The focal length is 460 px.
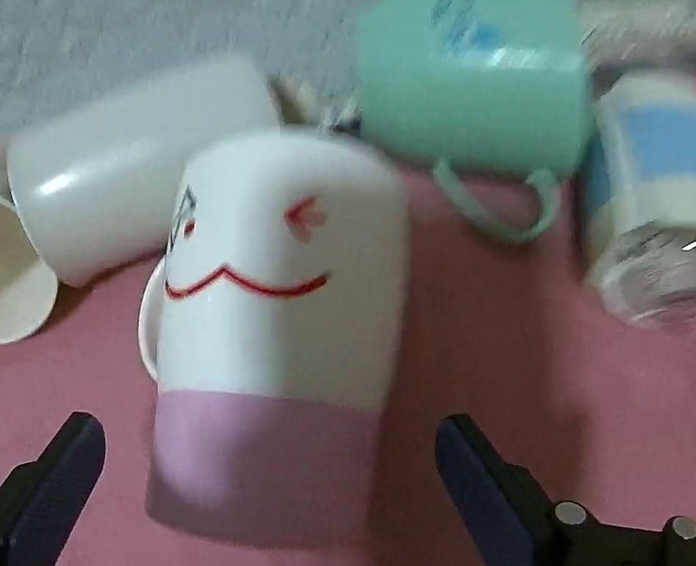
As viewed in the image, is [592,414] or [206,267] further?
[592,414]

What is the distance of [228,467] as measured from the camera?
0.091 meters

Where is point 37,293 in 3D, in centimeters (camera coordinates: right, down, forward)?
(-14.0, 0.4, 17.1)

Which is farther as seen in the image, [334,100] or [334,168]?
[334,100]

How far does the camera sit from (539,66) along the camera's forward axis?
0.135 metres

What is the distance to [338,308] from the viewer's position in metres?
0.105

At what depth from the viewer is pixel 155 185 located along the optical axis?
15.3 centimetres

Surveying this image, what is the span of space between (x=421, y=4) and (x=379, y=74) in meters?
0.033

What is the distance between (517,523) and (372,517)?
0.078 m

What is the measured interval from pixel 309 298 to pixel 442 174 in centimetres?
10.3

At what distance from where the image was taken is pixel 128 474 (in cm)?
14.8

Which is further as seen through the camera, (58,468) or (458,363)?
(458,363)

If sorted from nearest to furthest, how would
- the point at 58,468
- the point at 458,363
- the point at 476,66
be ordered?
the point at 58,468 → the point at 476,66 → the point at 458,363

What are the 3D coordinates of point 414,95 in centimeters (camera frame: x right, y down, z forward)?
(2.6, -6.8, 15.6)

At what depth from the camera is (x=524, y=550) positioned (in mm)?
69

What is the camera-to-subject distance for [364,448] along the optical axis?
0.107m

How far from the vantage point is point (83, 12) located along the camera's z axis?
20.5 centimetres

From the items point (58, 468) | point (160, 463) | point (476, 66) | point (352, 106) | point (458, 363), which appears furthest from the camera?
point (352, 106)

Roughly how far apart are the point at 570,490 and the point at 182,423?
0.444 ft

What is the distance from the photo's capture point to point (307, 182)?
0.110 m

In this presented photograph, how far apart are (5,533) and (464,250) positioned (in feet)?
0.582

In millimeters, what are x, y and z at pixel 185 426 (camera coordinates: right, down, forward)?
(-37, 33, 96)

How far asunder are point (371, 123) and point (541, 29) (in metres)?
0.078
